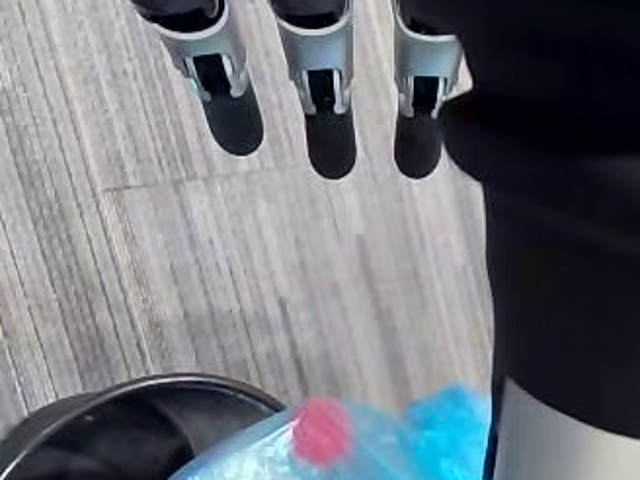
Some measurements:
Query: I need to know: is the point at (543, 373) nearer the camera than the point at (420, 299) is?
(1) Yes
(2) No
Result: (1)
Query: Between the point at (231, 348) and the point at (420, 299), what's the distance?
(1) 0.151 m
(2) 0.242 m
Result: (2)
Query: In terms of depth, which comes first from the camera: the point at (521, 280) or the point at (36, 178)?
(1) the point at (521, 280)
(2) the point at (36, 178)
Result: (1)
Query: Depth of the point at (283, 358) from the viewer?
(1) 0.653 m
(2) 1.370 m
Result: (1)
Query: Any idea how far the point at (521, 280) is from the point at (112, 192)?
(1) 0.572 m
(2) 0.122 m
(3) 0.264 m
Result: (1)
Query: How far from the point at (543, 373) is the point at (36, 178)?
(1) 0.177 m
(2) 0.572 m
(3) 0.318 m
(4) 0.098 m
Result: (2)
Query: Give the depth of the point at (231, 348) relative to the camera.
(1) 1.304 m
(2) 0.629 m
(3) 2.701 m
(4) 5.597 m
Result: (2)
